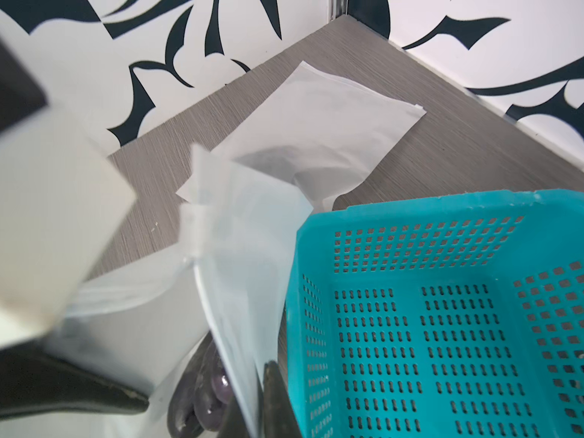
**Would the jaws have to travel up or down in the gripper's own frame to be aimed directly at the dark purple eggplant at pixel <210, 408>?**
Down

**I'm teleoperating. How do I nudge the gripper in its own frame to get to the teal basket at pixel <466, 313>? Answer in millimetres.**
214 millimetres to the right, then 112 millimetres down, then 147 millimetres forward

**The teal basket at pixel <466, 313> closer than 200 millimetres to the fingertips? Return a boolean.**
False

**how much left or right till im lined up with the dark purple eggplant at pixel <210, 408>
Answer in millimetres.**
53 millimetres to the left

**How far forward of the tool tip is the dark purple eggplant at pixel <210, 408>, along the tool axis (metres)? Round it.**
About 0.07 metres

